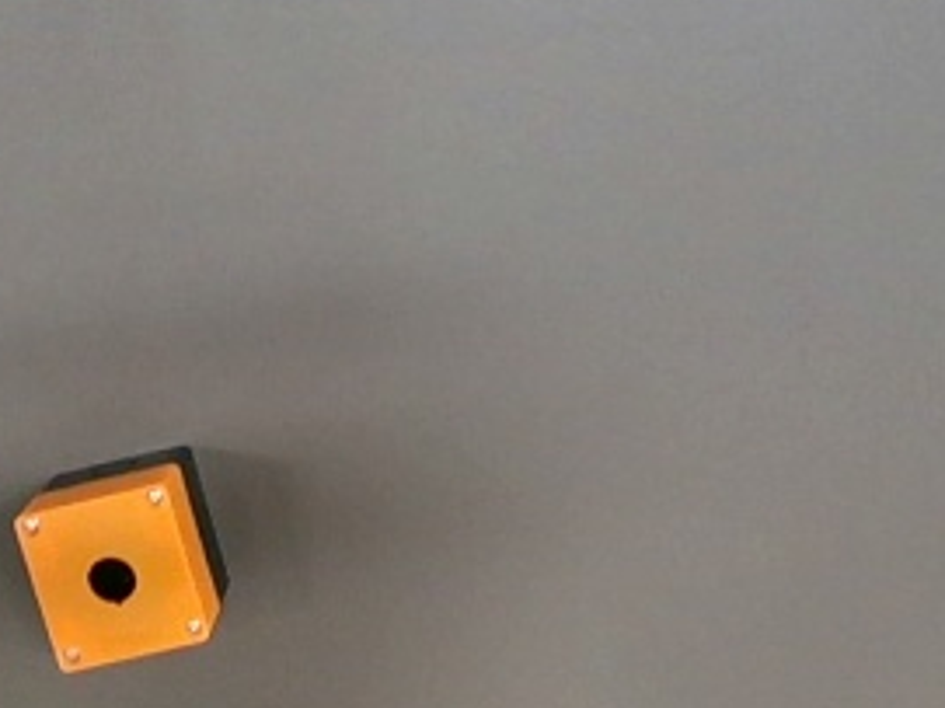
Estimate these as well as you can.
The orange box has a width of 3.3 inches.
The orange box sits 24.1 inches from the camera.
